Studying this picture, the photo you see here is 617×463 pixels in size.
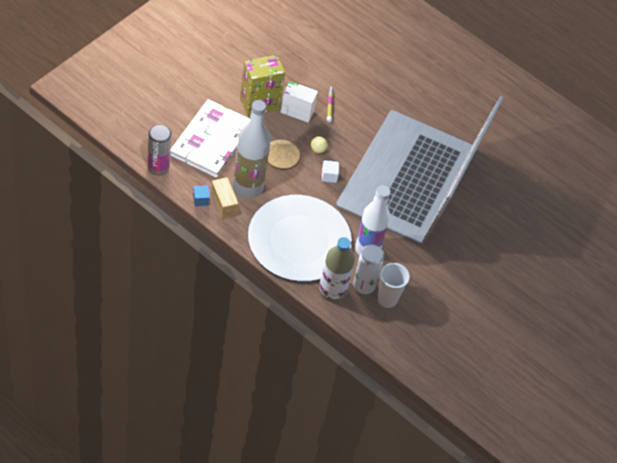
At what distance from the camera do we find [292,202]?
3.453m

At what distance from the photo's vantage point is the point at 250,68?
3.505m

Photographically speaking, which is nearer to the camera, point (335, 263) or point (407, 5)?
point (335, 263)

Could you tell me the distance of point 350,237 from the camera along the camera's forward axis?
3411 mm

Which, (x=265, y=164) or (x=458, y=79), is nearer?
(x=265, y=164)

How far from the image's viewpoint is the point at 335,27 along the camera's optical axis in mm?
3808

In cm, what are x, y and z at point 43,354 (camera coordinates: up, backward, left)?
(-30.9, -363.0, 66.4)

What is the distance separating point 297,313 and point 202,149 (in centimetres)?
93.4

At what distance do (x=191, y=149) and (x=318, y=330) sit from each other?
0.966m

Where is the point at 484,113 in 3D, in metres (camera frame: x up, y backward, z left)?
(0.302, -3.698, -0.450)

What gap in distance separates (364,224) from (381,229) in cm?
3.9

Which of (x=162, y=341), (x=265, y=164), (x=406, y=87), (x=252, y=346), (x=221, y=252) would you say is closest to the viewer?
(x=252, y=346)

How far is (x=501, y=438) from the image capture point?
316.9 cm

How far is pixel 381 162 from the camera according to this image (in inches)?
139.88

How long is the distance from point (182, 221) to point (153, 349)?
133.1 cm

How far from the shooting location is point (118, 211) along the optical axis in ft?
9.322

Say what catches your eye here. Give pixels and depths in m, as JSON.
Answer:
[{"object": "bottle", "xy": [374, 221], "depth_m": 3.281}, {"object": "block", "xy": [225, 198], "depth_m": 3.387}]

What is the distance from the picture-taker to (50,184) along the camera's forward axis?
298.0cm
